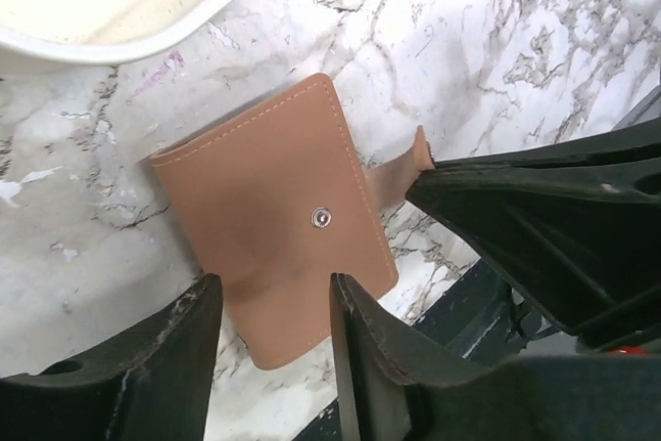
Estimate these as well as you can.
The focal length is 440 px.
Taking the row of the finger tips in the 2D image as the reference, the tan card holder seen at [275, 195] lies above it.
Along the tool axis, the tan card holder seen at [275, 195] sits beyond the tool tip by 3.6 centimeters.
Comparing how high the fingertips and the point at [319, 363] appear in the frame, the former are higher.
